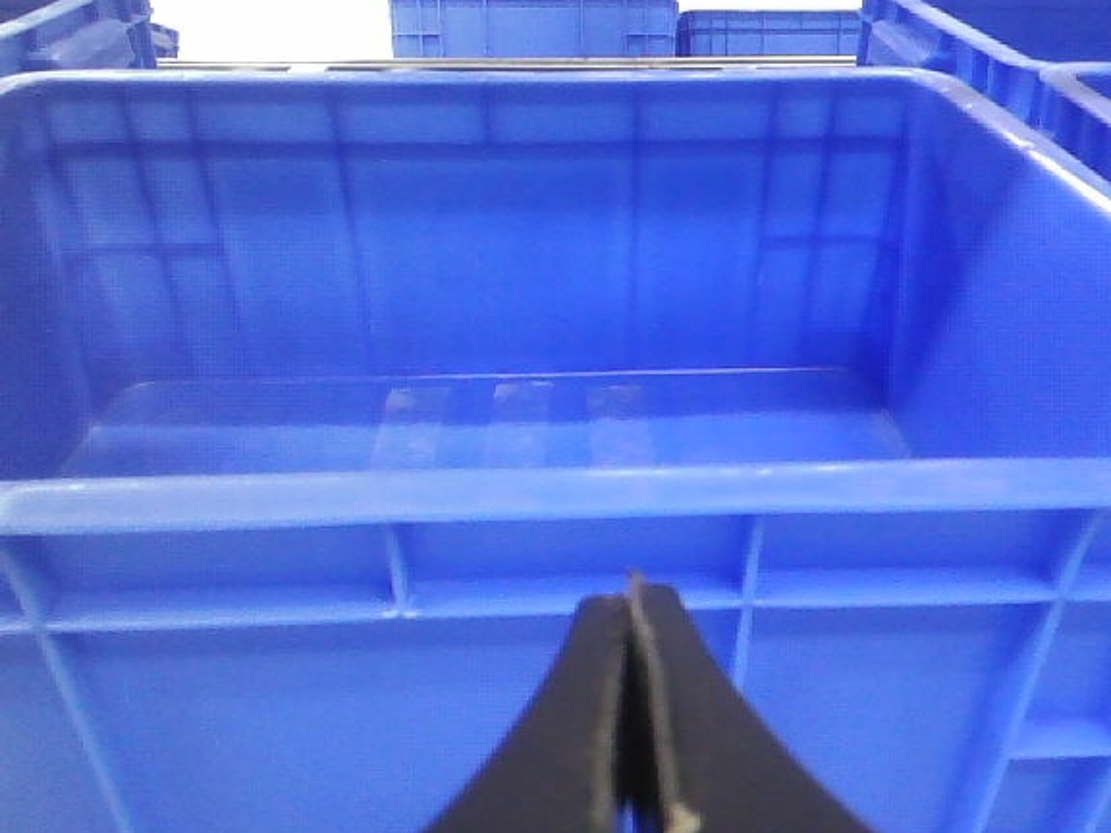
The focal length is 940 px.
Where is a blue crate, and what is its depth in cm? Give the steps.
Pixel: (444, 14)
Endpoints: (392, 16), (676, 16)
Size in pixels = 676 - 392 = 284 px
Actual size ~ 31.7 cm
Depth = focal length * actual size / size in pixels = 940 * 31.7 / 284 = 104.9 cm
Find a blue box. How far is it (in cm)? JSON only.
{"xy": [1034, 20], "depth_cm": 64.9}
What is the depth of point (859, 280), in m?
0.454
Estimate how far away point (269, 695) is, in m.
0.192
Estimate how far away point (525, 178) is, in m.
0.421
